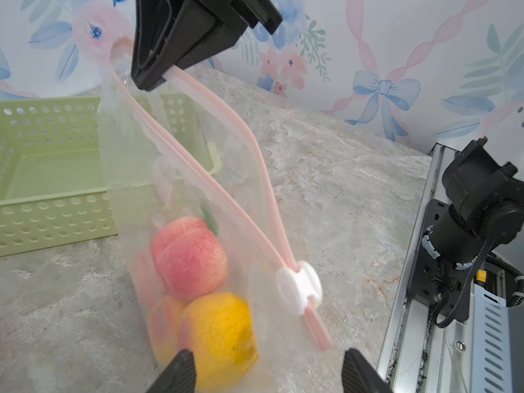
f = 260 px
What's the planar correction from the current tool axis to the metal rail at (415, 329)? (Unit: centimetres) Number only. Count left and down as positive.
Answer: -16.7, 16.2
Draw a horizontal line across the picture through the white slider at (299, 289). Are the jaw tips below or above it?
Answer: below
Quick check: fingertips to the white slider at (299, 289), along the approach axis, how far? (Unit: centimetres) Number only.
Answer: 1.8
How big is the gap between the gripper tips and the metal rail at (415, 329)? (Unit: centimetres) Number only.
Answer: 27.6
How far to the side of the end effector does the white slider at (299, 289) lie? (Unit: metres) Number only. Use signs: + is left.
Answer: -0.011
